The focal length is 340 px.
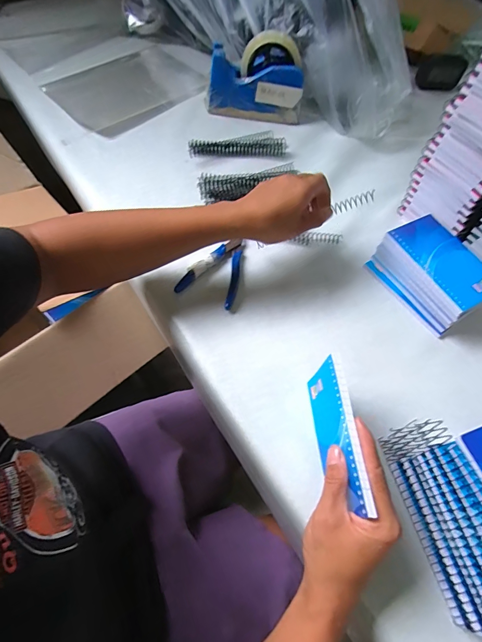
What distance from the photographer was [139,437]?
0.45 m

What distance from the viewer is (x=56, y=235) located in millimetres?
324

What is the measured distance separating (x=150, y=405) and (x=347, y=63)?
24.38 inches

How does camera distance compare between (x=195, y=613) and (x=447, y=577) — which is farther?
(x=195, y=613)

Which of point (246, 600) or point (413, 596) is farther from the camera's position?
point (246, 600)

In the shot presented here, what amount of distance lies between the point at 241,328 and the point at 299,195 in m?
0.16

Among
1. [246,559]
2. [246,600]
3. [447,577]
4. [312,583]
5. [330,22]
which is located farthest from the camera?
[330,22]

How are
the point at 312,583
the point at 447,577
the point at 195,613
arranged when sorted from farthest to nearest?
the point at 195,613 → the point at 447,577 → the point at 312,583

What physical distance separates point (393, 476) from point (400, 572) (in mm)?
76

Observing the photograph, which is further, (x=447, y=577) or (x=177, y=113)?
(x=177, y=113)

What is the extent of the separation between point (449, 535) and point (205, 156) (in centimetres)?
56.0

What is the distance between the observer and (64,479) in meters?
0.27

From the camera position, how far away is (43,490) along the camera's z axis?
239 mm

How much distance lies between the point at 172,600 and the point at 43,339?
0.38 meters

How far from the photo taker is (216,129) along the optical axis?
0.58 metres

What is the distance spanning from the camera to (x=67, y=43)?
2.161 ft

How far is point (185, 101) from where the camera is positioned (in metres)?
0.60

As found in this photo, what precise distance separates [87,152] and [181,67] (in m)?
0.33

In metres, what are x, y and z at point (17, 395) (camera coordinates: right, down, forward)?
(-0.321, 0.107, 0.494)

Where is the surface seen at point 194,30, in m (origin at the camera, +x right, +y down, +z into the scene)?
(-0.089, -0.554, 0.658)

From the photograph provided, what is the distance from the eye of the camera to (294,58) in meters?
0.55

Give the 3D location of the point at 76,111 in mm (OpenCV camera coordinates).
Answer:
(-271, -345, 568)

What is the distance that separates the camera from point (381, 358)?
0.41 m
